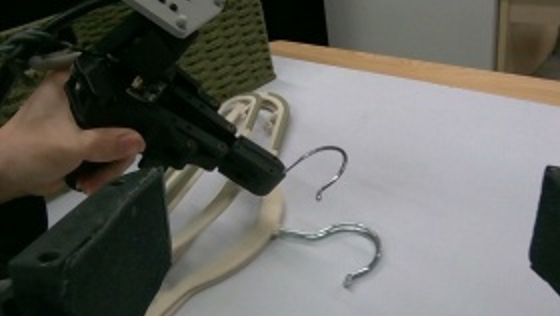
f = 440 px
Q1. Next: depth of the spot at pixel <499, 35> minus depth of the spot at pixel <327, 297>.
[A] 113.9 centimetres [B] 55.9 centimetres [C] 232.1 centimetres [D] 473.1 centimetres
A1. A

Q2. Please report how much more distance separates the camera from the spot at pixel <285, 111> than from the spot at pixel <259, 191>.
[A] 18.1 centimetres [B] 37.6 centimetres [C] 26.1 centimetres
A2. A

Q3. Guess how far the spot at pixel <495, 9> is from the lens.
[A] 1199.8 centimetres [B] 282.1 centimetres [C] 136.8 centimetres [D] 581.8 centimetres
A3. C

Q4. Compute the norm of the vector from the spot at pixel <285, 111> to the spot at pixel <495, 9>.
[A] 173.0 centimetres [B] 246.6 centimetres [C] 85.1 centimetres [D] 121.4 centimetres
A4. D

Q5. Can you tell me whether the spot at pixel <205, 105> or the spot at pixel <139, 7> is closer to the camera?
[A] the spot at pixel <205, 105> [B] the spot at pixel <139, 7>
A5. B

Q6. In three-dimensional space, how far apart are the spot at pixel <259, 191> and the spot at pixel <205, 105>?
[A] 17.7 centimetres [B] 6.9 centimetres [C] 11.0 centimetres
A6. B

